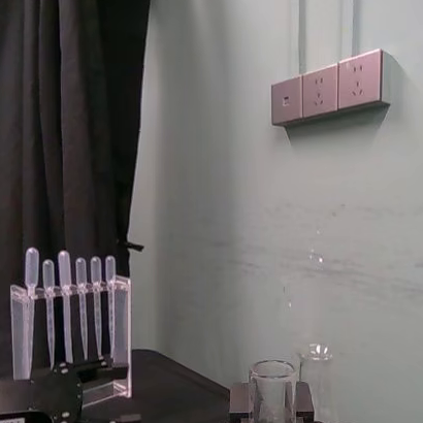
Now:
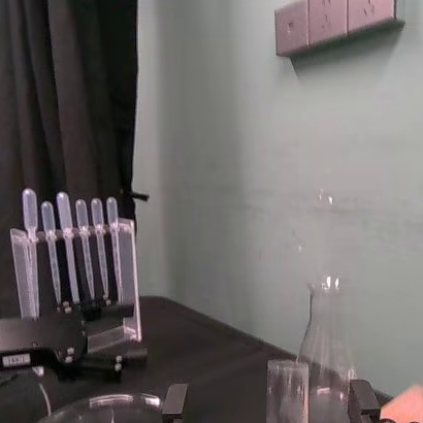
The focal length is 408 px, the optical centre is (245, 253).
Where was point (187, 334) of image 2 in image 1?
[176, 392]
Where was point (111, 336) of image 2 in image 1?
[102, 393]
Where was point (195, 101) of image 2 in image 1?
[193, 159]
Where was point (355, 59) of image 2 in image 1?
[345, 132]
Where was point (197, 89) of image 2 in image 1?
[196, 148]
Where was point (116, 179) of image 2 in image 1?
[112, 230]
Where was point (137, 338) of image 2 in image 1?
[127, 395]
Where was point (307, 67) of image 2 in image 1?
[301, 137]
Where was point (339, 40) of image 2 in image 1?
[330, 115]
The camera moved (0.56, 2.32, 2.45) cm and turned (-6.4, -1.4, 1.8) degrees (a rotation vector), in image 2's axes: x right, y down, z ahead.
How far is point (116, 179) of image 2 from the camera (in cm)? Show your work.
Match in image 1: (112, 230)
Lens distortion: small
Without the rotation = (112, 230) rotated by (6.4, 1.4, -1.8) degrees = (120, 188)
Disparity in y = 188 - 179 = 9 px, too small to triangulate
Estimated depth ≈ 94.5 cm
